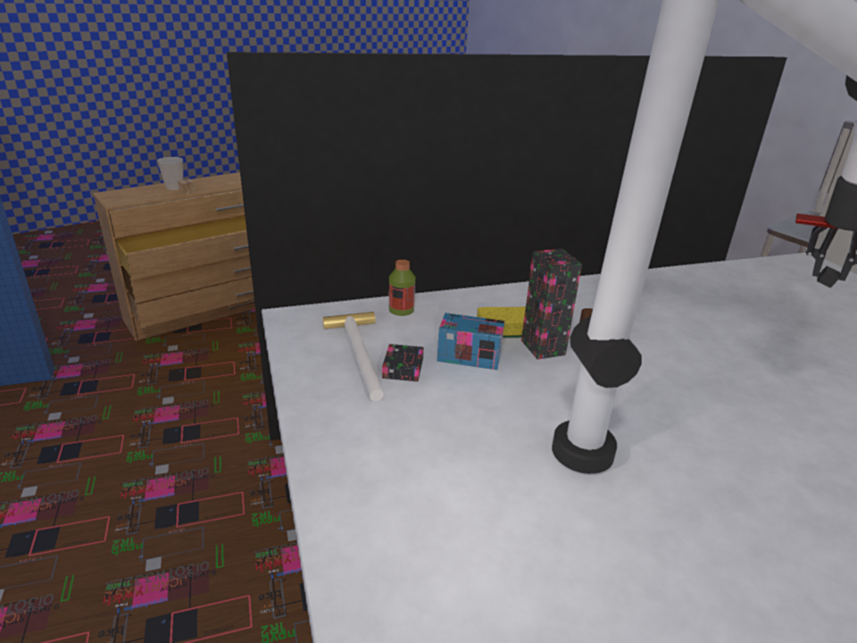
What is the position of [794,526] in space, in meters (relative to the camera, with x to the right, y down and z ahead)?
(0.526, 0.295, 0.881)

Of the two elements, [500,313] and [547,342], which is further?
[500,313]

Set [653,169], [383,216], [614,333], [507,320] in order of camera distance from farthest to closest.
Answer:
[383,216], [507,320], [614,333], [653,169]

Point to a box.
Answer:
[550,303]

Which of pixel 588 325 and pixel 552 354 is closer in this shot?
pixel 588 325

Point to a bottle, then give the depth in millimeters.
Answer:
(402, 289), 1339 millimeters

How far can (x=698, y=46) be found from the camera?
67.4cm

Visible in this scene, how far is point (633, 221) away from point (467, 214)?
1.018 m

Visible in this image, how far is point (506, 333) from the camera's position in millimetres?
1300

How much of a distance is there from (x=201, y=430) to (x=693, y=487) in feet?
5.067

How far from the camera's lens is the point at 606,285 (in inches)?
32.68

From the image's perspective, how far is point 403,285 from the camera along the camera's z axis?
4.375 ft

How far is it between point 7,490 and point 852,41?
2.107 m

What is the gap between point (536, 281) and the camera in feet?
3.924

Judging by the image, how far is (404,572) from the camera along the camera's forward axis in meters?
0.786

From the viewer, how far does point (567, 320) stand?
1210 millimetres

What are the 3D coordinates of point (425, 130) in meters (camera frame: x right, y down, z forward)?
(-0.008, -0.501, 1.609)

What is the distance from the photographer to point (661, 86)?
2.287 feet

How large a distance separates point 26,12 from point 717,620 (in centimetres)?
366.6
